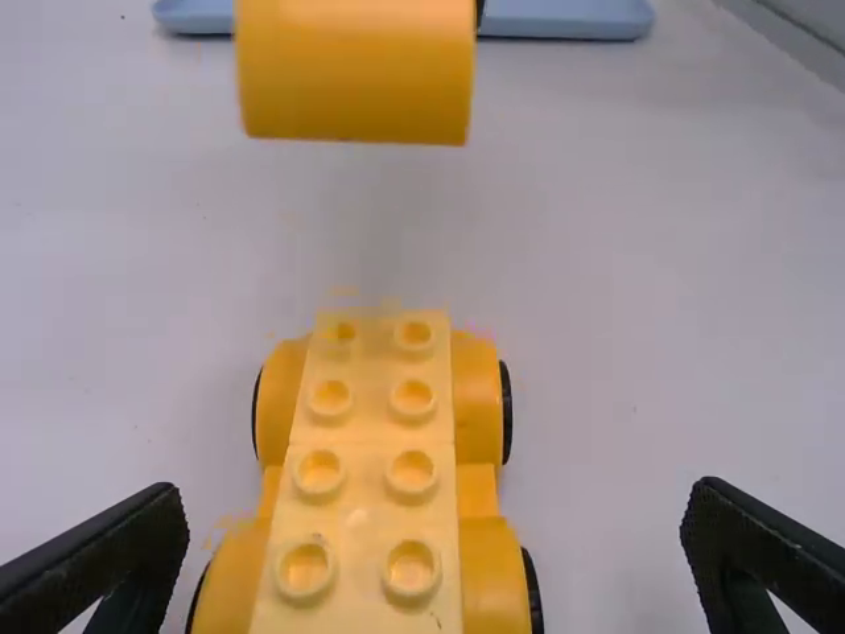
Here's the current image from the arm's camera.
How far are the tips of the gripper jaws from the pale yellow studded block @ <362, 560>?
~17 millimeters
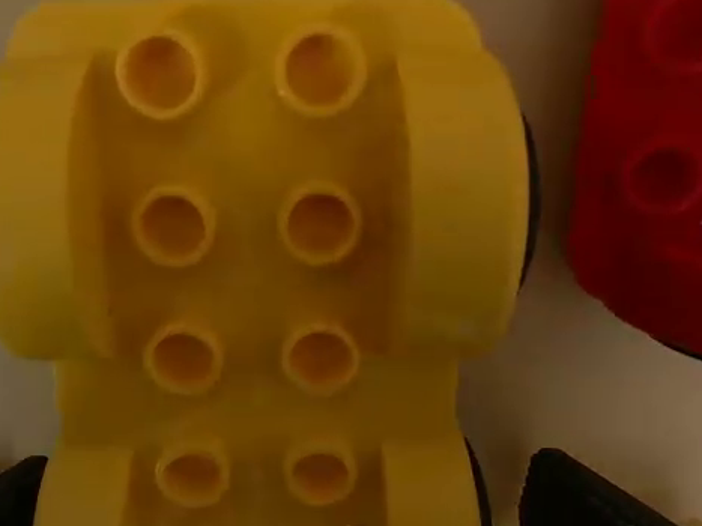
How far are the tips of the gripper jaws from the red block @ <663, 241>?
~64 millimeters
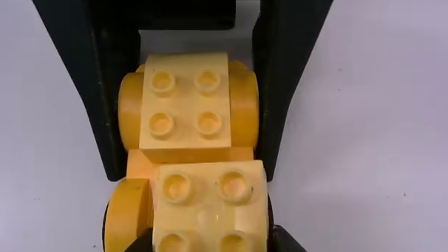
How far are the tips of the gripper jaws from the pale yellow block @ <185, 124>?
~39 millimeters
